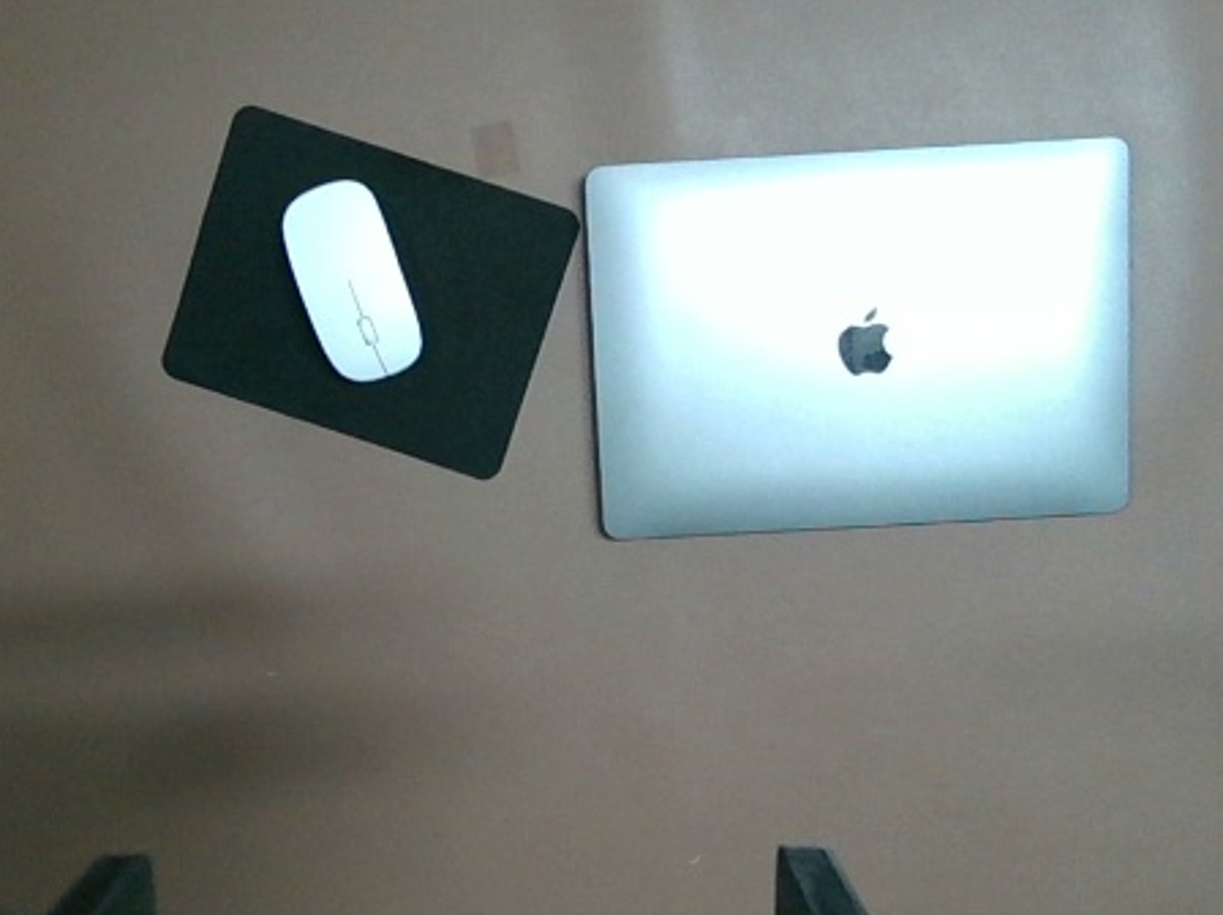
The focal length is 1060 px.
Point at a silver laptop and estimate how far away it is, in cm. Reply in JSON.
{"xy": [845, 339], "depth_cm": 59.3}
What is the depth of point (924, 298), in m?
0.590
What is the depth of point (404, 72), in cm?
59.0
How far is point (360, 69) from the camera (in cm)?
59.1
